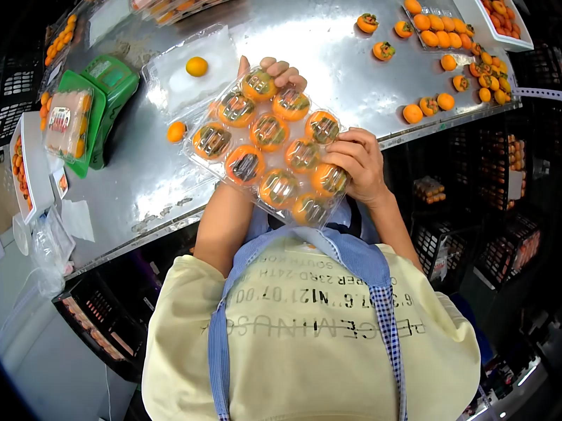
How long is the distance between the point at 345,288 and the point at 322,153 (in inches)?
7.08

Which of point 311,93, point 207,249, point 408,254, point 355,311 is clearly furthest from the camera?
point 311,93

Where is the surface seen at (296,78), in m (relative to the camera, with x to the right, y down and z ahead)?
(0.020, -0.180, 0.256)

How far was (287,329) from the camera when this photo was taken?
165 mm

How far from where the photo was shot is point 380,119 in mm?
431

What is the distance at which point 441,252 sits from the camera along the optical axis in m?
1.058

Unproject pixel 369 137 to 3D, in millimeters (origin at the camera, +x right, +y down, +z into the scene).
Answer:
(119, -99, 264)

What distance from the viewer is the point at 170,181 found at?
48.0 centimetres

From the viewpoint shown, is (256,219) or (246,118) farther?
(256,219)

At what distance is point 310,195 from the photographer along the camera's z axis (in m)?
0.284

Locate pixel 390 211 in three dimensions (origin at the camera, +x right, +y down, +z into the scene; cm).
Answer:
(17.9, 0.1, 32.1)

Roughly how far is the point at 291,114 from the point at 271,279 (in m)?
0.204

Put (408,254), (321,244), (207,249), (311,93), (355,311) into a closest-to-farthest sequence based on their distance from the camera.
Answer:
(355,311), (321,244), (207,249), (408,254), (311,93)

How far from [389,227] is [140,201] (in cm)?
58.7

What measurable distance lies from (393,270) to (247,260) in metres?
0.165

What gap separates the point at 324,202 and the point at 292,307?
15.6 cm

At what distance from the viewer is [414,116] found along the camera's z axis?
0.383 m

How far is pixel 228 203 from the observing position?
0.320 meters

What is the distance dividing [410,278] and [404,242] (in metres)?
0.116

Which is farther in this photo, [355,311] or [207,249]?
[207,249]

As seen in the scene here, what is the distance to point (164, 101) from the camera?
0.421 metres

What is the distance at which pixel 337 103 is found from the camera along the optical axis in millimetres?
421
